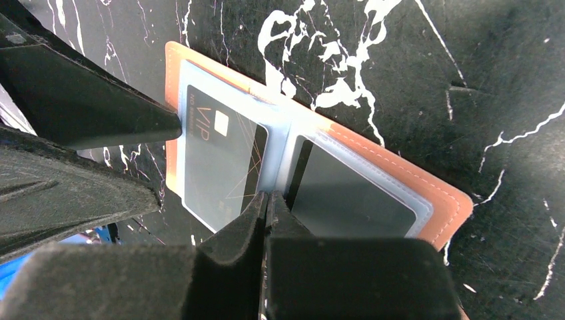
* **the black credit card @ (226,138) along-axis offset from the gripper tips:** 1.8 cm
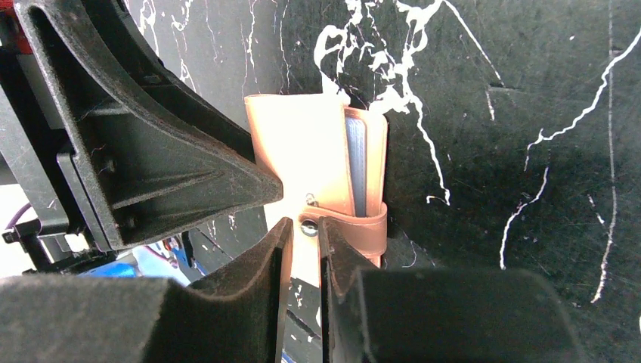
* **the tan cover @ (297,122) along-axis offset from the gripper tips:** 3.4 cm
